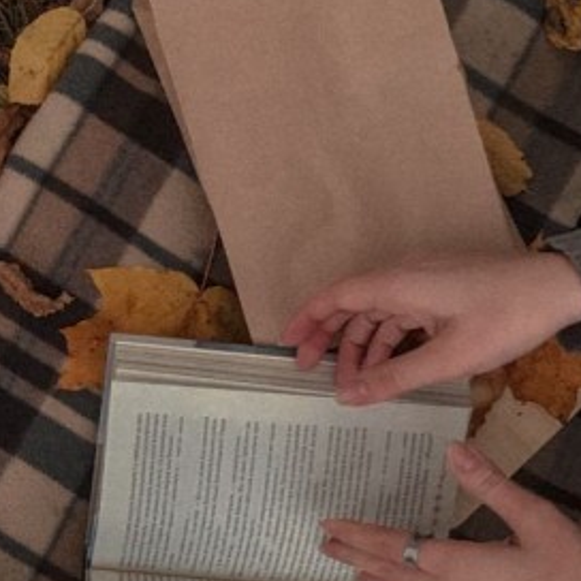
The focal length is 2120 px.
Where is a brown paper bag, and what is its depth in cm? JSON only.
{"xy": [319, 90], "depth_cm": 122.5}
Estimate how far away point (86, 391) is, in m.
1.229
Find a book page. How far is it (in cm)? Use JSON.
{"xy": [261, 479], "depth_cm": 120.5}
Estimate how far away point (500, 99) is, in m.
1.254
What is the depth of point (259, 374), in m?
1.201
